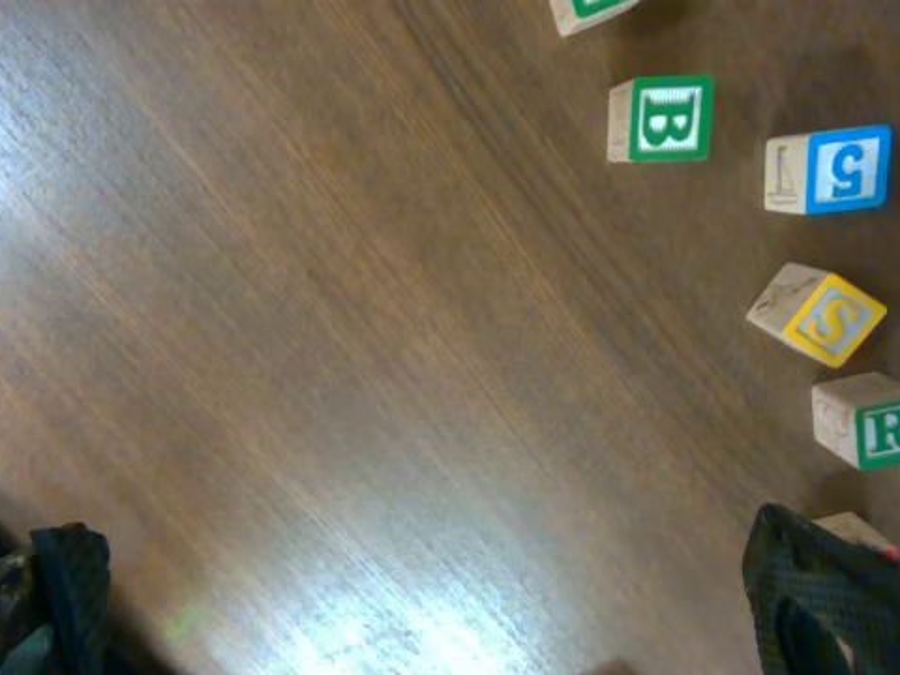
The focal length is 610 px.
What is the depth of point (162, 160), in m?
0.270
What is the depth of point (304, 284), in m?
0.282
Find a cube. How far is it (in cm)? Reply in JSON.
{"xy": [812, 310], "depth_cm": 24.5}
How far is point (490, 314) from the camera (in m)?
0.283
